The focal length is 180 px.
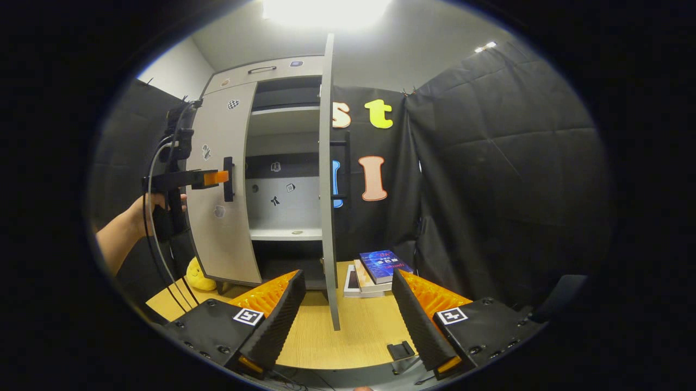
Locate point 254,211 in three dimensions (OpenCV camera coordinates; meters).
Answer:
(-0.403, 0.058, 0.665)

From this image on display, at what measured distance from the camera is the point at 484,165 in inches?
19.52

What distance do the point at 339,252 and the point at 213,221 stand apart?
0.659 metres

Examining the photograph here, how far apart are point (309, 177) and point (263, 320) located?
66.4cm

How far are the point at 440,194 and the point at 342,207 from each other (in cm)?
48.8

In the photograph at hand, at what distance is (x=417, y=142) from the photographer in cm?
86.2

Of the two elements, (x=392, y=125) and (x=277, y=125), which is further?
(x=392, y=125)

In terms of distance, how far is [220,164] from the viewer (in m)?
0.344

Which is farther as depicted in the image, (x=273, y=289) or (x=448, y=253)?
(x=448, y=253)

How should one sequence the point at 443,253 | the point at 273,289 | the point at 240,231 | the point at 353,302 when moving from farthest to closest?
the point at 443,253 > the point at 353,302 > the point at 240,231 > the point at 273,289

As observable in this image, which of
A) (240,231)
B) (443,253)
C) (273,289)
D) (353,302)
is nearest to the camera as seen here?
(273,289)

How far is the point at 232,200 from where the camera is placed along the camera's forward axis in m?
0.362

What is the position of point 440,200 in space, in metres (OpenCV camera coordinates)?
(0.441, 0.006, 0.761)

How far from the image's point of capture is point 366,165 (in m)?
0.869

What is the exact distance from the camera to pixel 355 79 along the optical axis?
33.84 inches

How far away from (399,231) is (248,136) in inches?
36.34

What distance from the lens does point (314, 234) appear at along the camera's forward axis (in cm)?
49.4

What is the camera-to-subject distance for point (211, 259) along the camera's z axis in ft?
1.162

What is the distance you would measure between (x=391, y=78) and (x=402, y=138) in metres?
0.557

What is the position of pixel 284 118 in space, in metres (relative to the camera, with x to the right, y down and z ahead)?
(-0.206, -0.292, 0.470)

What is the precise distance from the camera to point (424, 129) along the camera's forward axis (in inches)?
30.78

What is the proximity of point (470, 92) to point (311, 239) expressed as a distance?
0.884 metres

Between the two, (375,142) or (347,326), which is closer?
(347,326)
